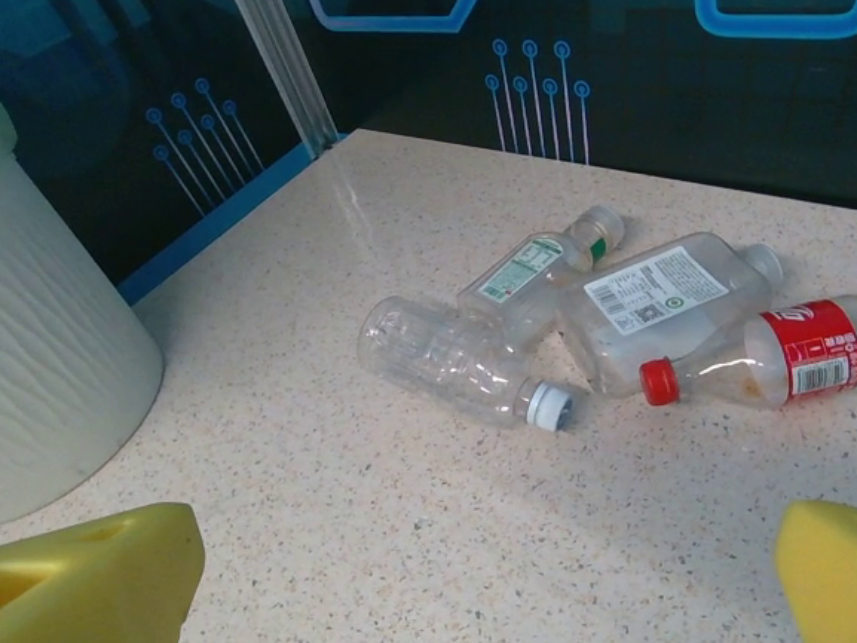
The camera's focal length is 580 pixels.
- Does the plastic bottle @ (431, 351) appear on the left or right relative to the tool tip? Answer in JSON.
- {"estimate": "left"}
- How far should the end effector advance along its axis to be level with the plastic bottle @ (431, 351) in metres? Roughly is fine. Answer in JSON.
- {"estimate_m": 0.29}
